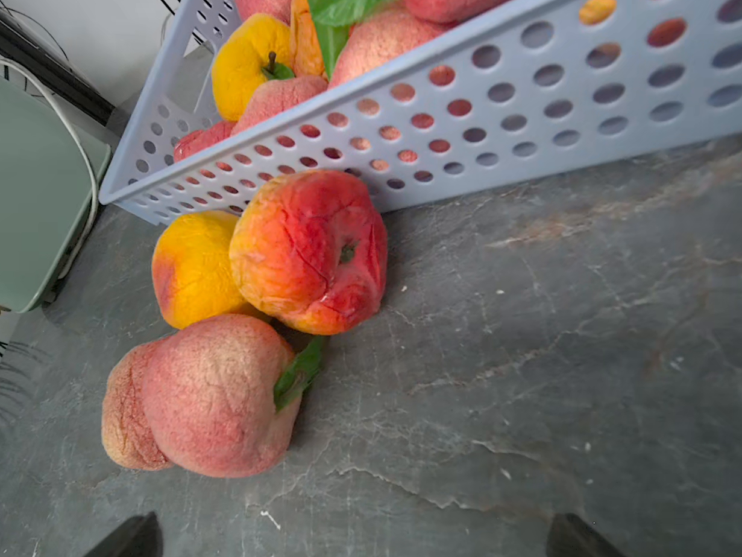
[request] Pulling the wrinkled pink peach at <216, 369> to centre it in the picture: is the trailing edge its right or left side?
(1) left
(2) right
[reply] (1) left
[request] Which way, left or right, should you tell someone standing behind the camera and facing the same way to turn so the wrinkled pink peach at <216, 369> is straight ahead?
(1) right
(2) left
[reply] (2) left
